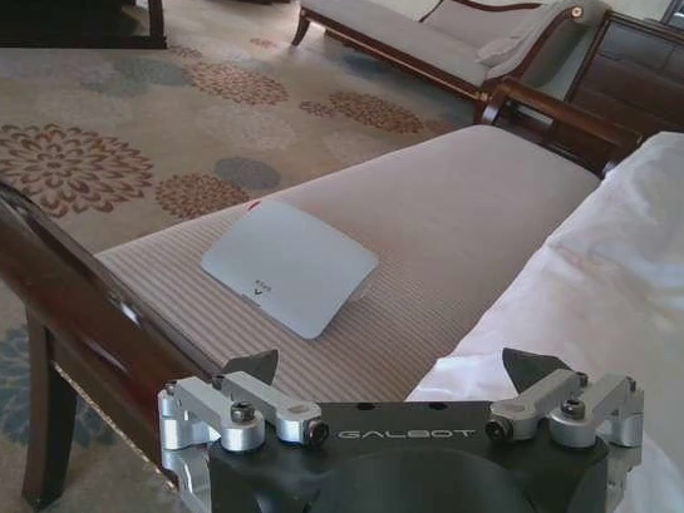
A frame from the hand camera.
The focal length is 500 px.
Tell me if the striped bench at (463,216) is nearer to the camera than 20 in. Yes or no? no
Need depth of the point at (355,153) from the camera. 87.3 in
What is the true 3D distance from the striped bench at (463,216) to the point at (662,63)? 89.9 in
Estimate the real-world distance between the point at (358,389) and the point at (355,153). 69.9 in
